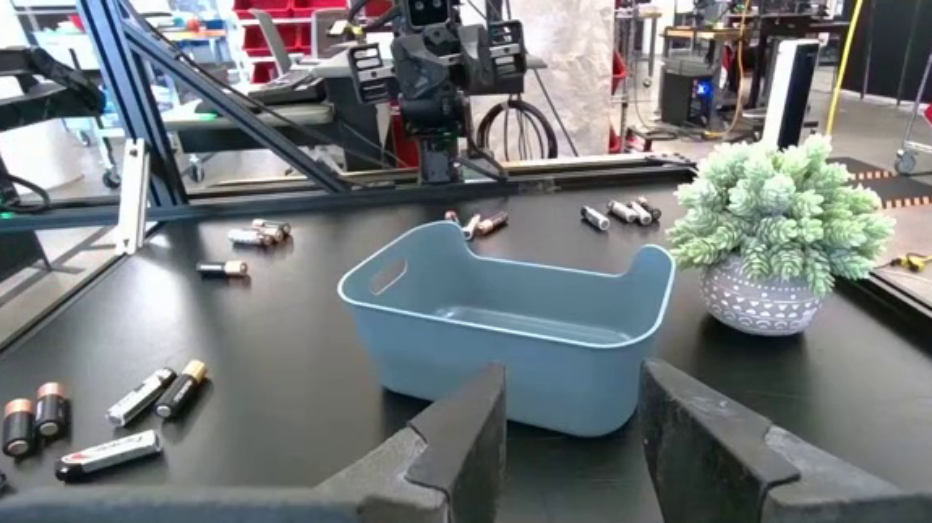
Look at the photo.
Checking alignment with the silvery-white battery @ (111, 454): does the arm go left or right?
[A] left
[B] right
[A] left
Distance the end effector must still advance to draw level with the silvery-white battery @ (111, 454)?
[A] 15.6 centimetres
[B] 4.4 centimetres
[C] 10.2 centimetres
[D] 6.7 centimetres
[A] 15.6 centimetres
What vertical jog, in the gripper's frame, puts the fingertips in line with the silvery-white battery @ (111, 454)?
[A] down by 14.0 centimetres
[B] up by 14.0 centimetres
[A] down by 14.0 centimetres
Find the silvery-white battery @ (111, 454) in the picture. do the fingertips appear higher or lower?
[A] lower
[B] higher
[B] higher
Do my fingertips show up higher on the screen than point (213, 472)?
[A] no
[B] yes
[B] yes
